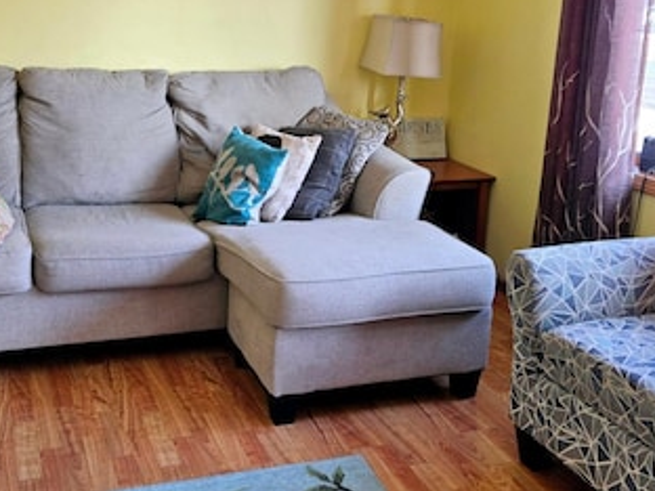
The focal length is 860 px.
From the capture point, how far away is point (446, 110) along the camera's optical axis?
13.7ft

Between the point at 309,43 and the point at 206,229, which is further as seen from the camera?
the point at 309,43

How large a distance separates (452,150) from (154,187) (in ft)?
5.13

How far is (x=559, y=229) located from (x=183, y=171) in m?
1.45

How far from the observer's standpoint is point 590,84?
10.0ft

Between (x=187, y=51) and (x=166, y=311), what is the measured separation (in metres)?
1.27

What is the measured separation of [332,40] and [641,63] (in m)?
1.44

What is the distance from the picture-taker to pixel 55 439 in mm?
2530

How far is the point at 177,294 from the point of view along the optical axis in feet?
9.74

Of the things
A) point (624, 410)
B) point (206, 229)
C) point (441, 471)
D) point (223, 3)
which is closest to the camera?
point (624, 410)

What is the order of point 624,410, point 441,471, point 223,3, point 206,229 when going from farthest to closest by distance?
point 223,3 > point 206,229 > point 441,471 > point 624,410

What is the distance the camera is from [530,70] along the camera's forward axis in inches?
141

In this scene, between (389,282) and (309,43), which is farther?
(309,43)

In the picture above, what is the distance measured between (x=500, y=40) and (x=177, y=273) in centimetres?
183

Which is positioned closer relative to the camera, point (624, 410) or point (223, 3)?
point (624, 410)

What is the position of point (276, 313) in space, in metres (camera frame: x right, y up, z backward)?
(-0.15, -0.19, -2.55)

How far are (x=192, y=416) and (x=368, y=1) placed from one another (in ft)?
6.97

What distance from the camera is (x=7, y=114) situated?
3.18m

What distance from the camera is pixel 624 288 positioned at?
8.16 feet

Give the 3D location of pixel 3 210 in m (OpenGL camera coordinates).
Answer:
(-1.05, 0.11, -2.78)

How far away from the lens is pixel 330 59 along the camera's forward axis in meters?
3.92

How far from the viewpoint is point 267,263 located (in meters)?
2.63

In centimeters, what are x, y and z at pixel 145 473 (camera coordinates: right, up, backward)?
(-49, -61, -240)
